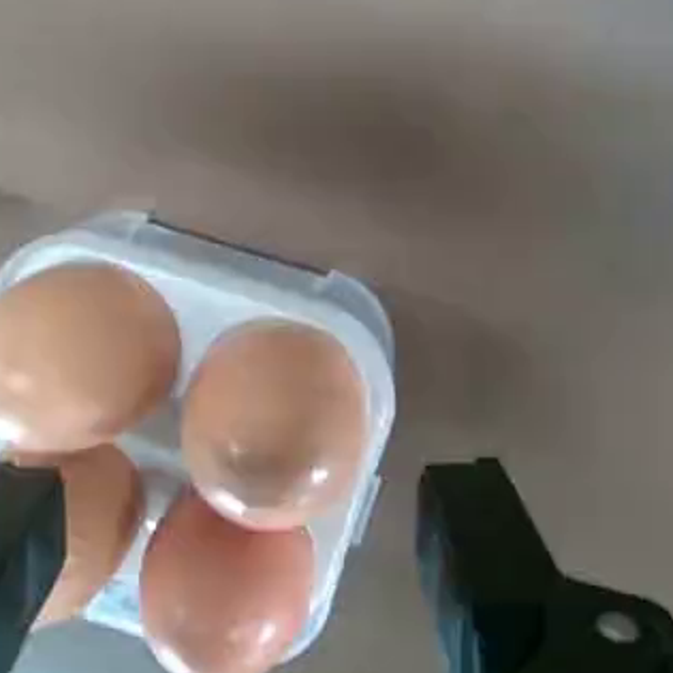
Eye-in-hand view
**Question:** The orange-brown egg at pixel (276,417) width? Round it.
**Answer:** about 4 cm

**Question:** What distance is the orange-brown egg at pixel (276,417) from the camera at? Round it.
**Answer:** about 18 cm

